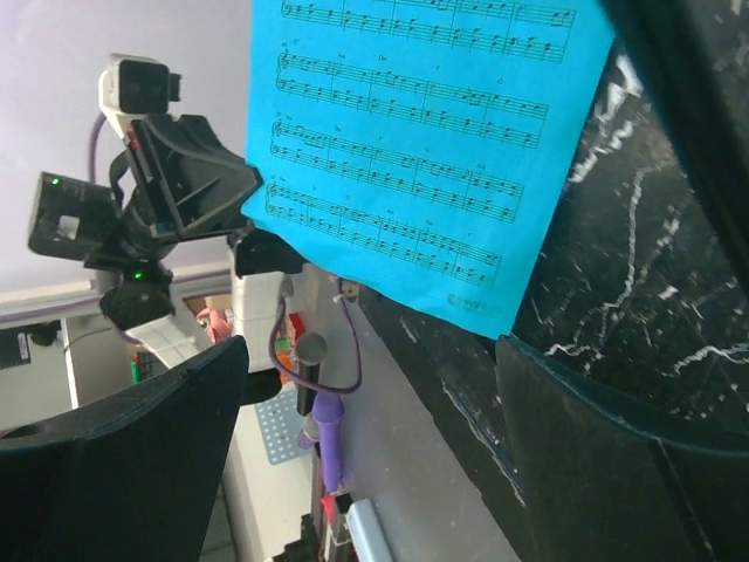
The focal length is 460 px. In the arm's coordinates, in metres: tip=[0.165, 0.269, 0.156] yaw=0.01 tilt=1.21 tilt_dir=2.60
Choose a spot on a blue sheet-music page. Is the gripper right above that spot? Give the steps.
Blue sheet-music page: pixel (414, 128)
Spot straight below the gripper: (665, 286)
Error right in the image: about -0.122 m
Error up in the image: about 0.064 m
Image right, in the arm's axes = (cos(yaw), sin(yaw)) = (cos(0.01), sin(0.01)) = (1.000, 0.010)
Image up, in the arm's axes = (-sin(yaw), cos(yaw)) = (-0.010, 1.000)
Move = error right * image right + error up * image up = -0.122 * (1.000, 0.010) + 0.064 * (-0.010, 1.000) = (-0.123, 0.063) m
New position = tip + move = (0.165, 0.269) + (-0.123, 0.063) = (0.042, 0.332) m
Length of the move = sqrt((-0.123)^2 + 0.063^2) = 0.138 m
Lined up (within 0.02 m)? 0.138 >= 0.02, so no
